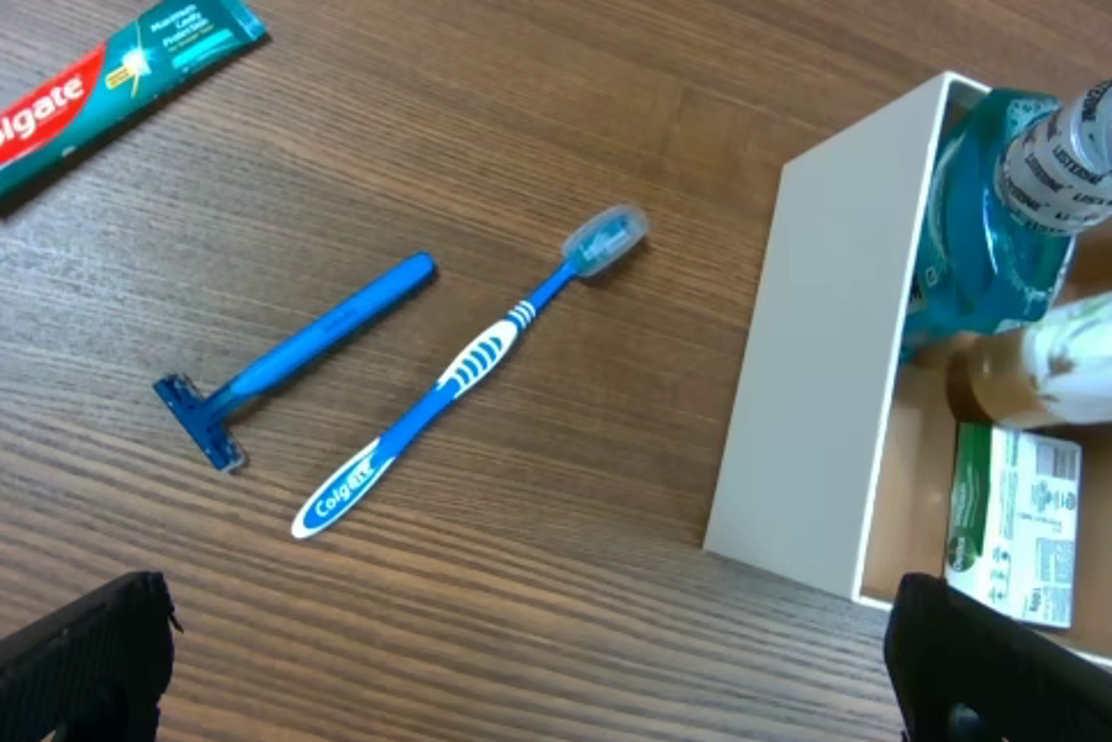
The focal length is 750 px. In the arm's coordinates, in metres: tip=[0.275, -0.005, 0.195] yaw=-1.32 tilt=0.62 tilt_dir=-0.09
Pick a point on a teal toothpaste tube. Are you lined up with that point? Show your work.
Teal toothpaste tube: at (203, 24)
Spot straight below the gripper: (406, 495)
Gap right in the picture ≈ -0.085 m
Gap up in the picture ≈ 0.181 m
Picture right, in the arm's axes = (cos(yaw), sin(yaw)) = (cos(-1.32), sin(-1.32)) = (0.248, -0.969)
Picture up, in the arm's axes = (-sin(yaw), cos(yaw)) = (0.969, 0.248)
Move = gap right · picture right + gap up · picture up = -0.085 · (0.248, -0.969) + 0.181 · (0.969, 0.248) = (0.154, 0.127) m
Target = tip + move = (0.275, -0.005) + (0.154, 0.127) = (0.429, 0.122) m
Length of the move = √(0.154² + 0.127²) = 0.200 m
Lined up (within 0.02 m)? 0.200 ≥ 0.02, so no
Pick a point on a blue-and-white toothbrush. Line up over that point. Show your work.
Blue-and-white toothbrush: at (616, 228)
Spot straight below the gripper: (406, 495)
Gap right in the picture ≈ 0.081 m
Gap up in the picture ≈ 0.109 m
Picture right, in the arm's axes = (cos(yaw), sin(yaw)) = (cos(-1.32), sin(-1.32)) = (0.248, -0.969)
Picture up, in the arm's axes = (-sin(yaw), cos(yaw)) = (0.969, 0.248)
Move = gap right · picture right + gap up · picture up = 0.081 · (0.248, -0.969) + 0.109 · (0.969, 0.248) = (0.126, -0.051) m
Target = tip + move = (0.275, -0.005) + (0.126, -0.051) = (0.401, -0.056) m
Length of the move = √(0.126² + (-0.051)²) = 0.136 m
Lined up before moving (within 0.02 m)? 0.136 ≥ 0.02, so no
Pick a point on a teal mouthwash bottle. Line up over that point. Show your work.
Teal mouthwash bottle: at (1046, 164)
Spot straight below the gripper: (406, 495)
Gap right in the picture ≈ 0.165 m
Gap up in the picture ≈ 0.100 m
Picture right, in the arm's axes = (cos(yaw), sin(yaw)) = (cos(-1.32), sin(-1.32)) = (0.248, -0.969)
Picture up, in the arm's axes = (-sin(yaw), cos(yaw)) = (0.969, 0.248)
Move = gap right · picture right + gap up · picture up = 0.165 · (0.248, -0.969) + 0.100 · (0.969, 0.248) = (0.138, -0.135) m
Target = tip + move = (0.275, -0.005) + (0.138, -0.135) = (0.413, -0.140) m
Length of the move = √(0.138² + (-0.135)²) = 0.193 m
Lined up before moving (within 0.02 m)? 0.193 ≥ 0.02, so no
